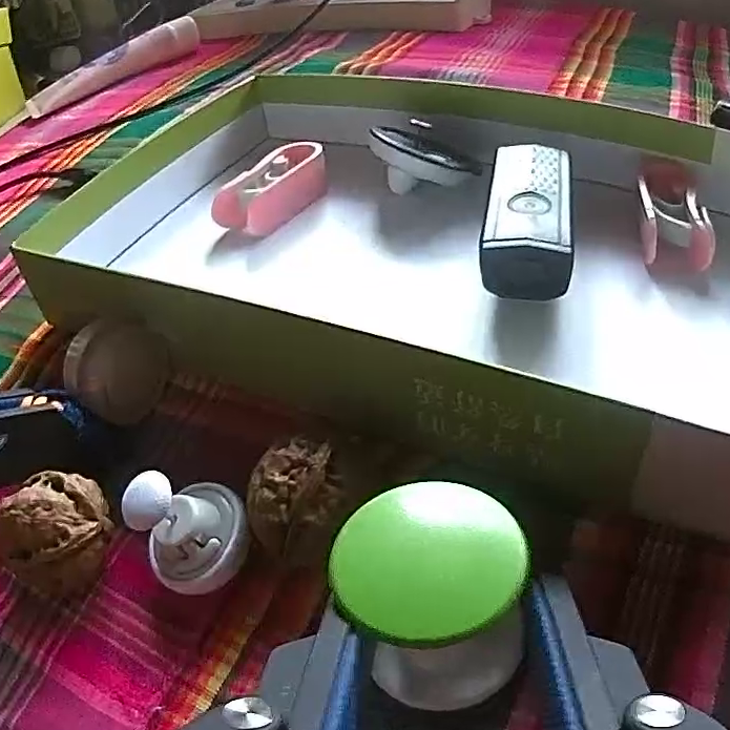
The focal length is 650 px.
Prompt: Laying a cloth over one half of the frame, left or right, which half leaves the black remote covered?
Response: right

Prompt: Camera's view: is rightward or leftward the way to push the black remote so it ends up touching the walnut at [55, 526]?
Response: leftward

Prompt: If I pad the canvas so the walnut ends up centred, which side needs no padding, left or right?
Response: right

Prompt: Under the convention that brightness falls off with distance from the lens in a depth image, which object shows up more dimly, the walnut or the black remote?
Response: the black remote

